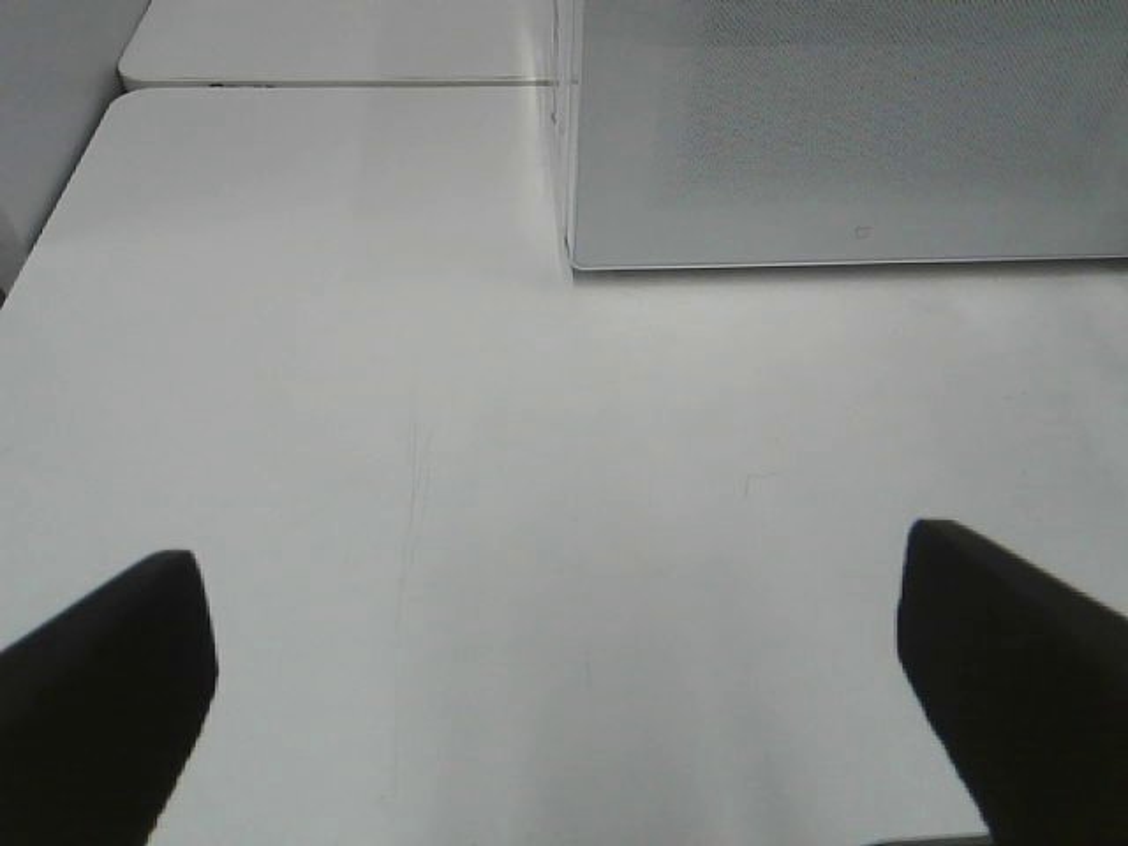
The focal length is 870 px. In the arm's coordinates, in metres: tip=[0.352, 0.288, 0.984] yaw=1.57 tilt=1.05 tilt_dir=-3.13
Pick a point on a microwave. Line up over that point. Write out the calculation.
Microwave: at (737, 133)
Where the gripper would land: below the image
Error right in the image ≈ 0.098 m
Error up in the image ≈ 0.355 m
Image right, in the arm's axes = (cos(yaw), sin(yaw)) = (cos(1.57), sin(1.57)) = (0.001, 1.000)
Image up, in the arm's axes = (-sin(yaw), cos(yaw)) = (-1.000, 0.001)
Move = error right × image right + error up × image up = 0.098 × (0.001, 1.000) + 0.355 × (-1.000, 0.001) = (-0.355, 0.098) m
Goal = tip + move = (0.352, 0.288) + (-0.355, 0.098) = (-0.003, 0.386) m
Length of the move = √((-0.355)² + 0.098²) = 0.368 m
Already lined up (within 0.02 m)? 0.368 ≥ 0.02, so no
